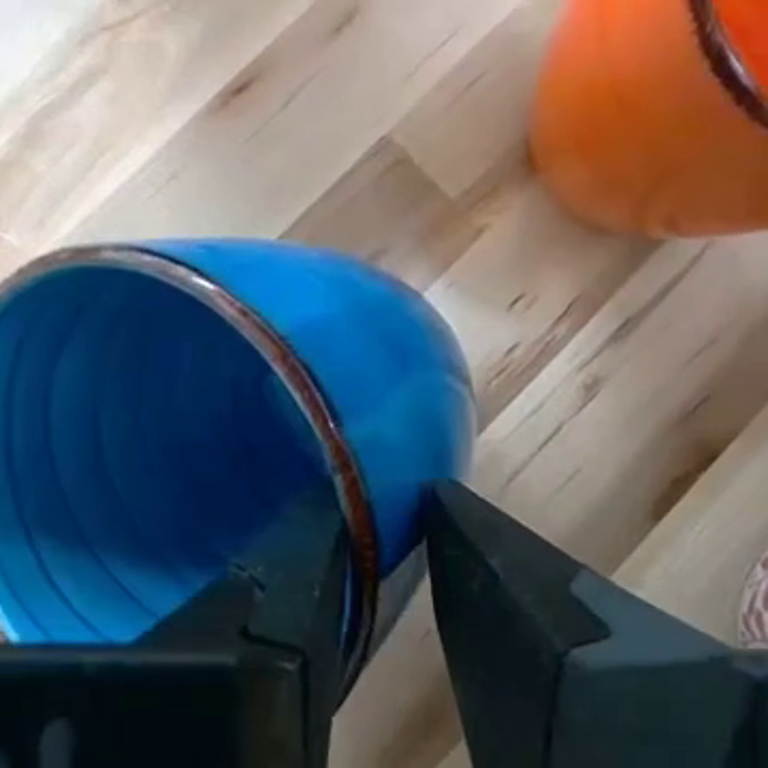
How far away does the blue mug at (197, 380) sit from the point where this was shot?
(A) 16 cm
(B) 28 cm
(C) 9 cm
(A) 16 cm
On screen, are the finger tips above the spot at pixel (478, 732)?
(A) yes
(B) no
(A) yes
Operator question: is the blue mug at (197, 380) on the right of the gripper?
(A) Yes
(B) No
(B) No
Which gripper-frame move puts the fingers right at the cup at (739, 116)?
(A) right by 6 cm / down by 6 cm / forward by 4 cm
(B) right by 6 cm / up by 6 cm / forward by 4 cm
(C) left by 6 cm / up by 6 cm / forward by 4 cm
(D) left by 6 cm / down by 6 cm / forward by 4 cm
(B) right by 6 cm / up by 6 cm / forward by 4 cm
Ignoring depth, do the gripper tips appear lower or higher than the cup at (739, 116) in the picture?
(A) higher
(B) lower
(B) lower
